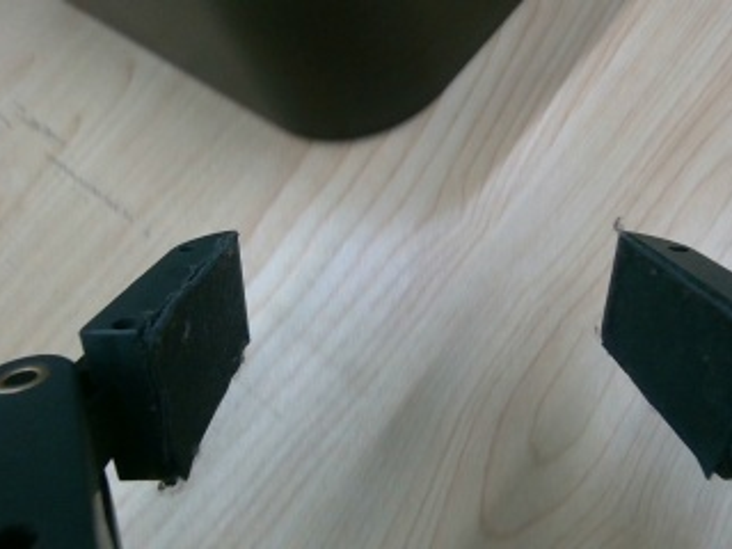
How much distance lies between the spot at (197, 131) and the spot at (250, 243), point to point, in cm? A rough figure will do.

6 cm.

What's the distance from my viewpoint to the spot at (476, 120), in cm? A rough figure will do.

17 cm.

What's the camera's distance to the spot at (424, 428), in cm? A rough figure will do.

13 cm.

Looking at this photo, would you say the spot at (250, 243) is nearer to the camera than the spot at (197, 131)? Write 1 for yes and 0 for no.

1

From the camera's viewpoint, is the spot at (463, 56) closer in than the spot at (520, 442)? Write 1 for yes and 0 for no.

0

